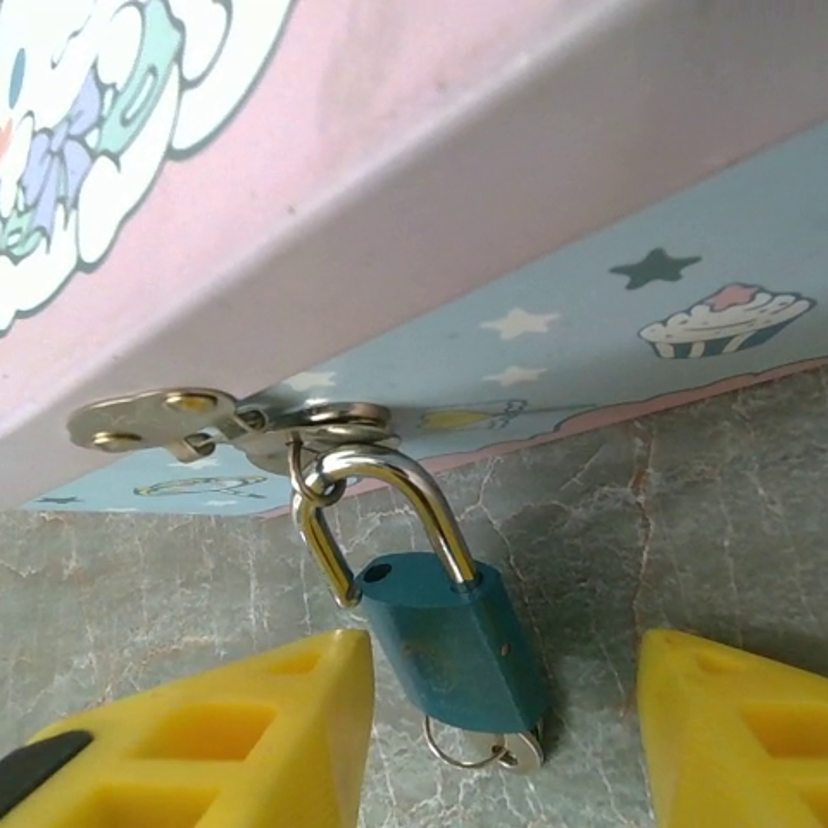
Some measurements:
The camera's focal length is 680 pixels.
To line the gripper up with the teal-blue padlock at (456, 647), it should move 7 millimetres left and 1 millimetre up.
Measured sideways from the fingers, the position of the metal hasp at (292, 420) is 25 millimetres left.
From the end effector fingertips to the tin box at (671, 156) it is 74 millimetres.
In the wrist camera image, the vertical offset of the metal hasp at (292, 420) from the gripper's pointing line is 37 millimetres up.
